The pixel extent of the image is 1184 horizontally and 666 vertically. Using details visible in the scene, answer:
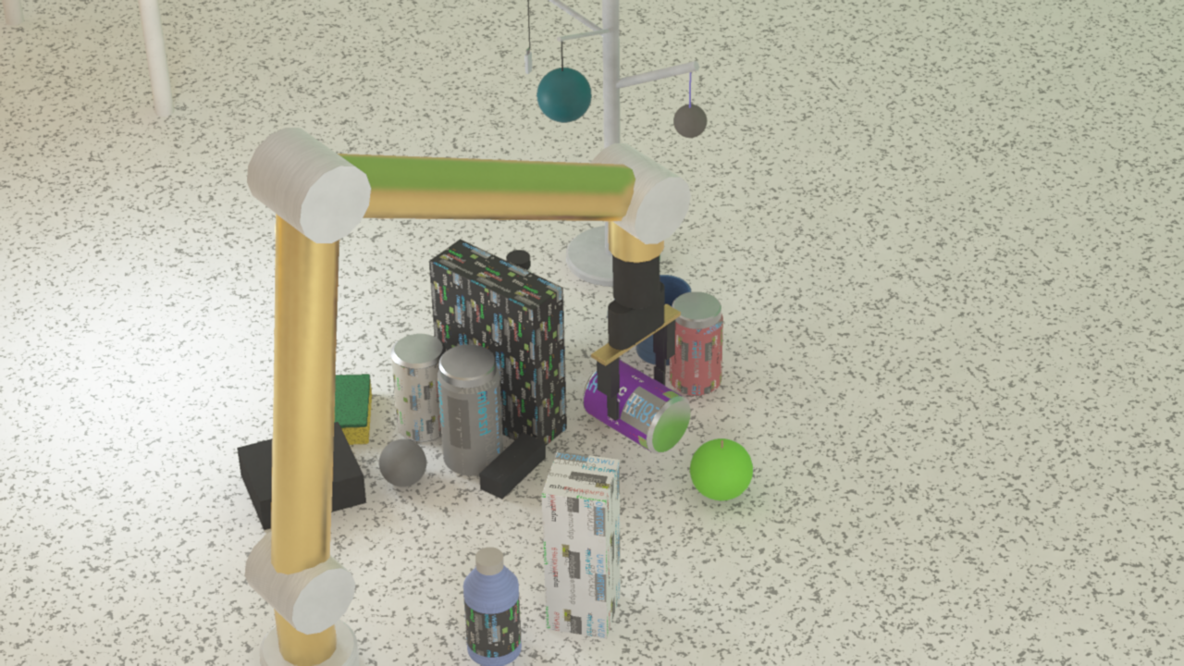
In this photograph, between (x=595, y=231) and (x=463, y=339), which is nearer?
(x=463, y=339)

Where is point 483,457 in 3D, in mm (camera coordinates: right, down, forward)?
(-129, 147, 2785)

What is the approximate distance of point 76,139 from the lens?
3.395 meters

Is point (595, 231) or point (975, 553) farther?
point (595, 231)

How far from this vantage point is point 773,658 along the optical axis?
2566mm

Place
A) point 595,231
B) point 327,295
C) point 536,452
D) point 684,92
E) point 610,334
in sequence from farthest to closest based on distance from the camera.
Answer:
point 684,92 > point 595,231 > point 536,452 > point 610,334 > point 327,295

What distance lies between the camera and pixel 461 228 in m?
3.209

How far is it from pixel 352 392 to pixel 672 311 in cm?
43.7

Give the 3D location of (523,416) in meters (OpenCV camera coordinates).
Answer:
(-0.083, 0.100, 2.821)

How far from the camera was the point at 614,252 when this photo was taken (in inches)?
101.33

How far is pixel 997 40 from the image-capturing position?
357.7 centimetres

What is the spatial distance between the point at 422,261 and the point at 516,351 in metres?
0.427

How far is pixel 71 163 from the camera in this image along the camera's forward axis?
3.347m

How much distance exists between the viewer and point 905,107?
343.1 cm

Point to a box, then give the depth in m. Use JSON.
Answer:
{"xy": [509, 330], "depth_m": 2.752}

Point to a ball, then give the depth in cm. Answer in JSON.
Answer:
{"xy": [564, 94], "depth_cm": 279.6}

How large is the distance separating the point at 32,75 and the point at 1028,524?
5.526 ft

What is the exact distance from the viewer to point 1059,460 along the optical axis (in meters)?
2.816

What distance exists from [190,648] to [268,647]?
0.345 ft
